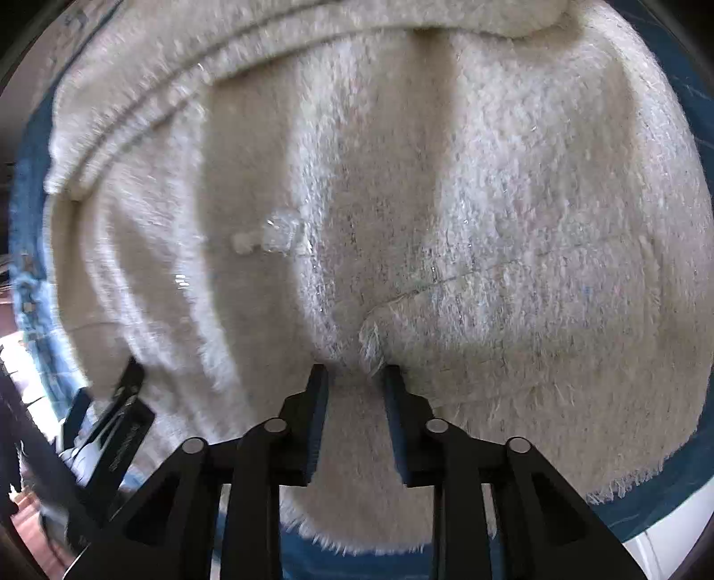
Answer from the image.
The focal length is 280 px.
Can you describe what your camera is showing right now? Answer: A fuzzy, cream-grey piece of fabric with a frayed edge lies on blue denim-like material, with two black gripper fingers reaching in from the bottom.
Length of the straight line joining the cream fuzzy cardigan seen at (402, 201) and the surface at (505, 421)? Answer in centimetres. Answer: 10.3
Is the cream fuzzy cardigan seen at (402, 201) at less than 5 centimeters from the camera? Answer: No.
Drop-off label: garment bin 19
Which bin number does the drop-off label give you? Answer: The label gives bin 19.
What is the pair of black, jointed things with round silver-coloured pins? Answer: They are the fingers of my gripper.
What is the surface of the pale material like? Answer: It is fuzzy and fleecy, with small loose fibres.
